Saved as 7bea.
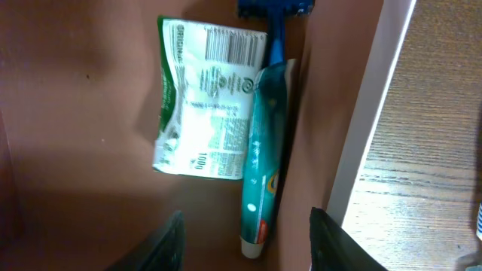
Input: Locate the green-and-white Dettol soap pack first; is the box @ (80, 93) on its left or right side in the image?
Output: left
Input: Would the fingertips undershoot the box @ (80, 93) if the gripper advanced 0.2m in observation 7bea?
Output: nope
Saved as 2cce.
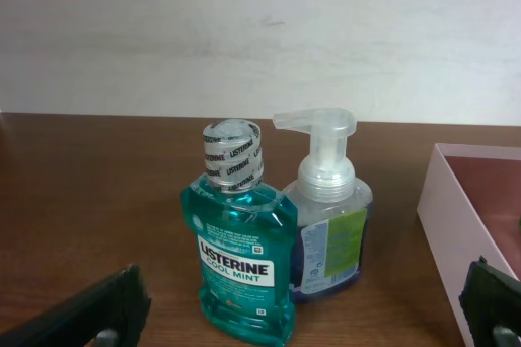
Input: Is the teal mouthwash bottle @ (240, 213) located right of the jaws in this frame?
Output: nope
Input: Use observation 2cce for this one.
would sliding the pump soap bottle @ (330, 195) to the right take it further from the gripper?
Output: yep
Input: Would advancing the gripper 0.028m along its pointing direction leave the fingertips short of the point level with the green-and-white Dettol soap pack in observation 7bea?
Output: yep
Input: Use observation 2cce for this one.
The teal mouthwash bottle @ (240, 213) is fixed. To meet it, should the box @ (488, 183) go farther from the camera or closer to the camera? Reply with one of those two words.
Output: closer
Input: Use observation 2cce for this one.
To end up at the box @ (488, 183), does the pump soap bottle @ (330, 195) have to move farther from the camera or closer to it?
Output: farther
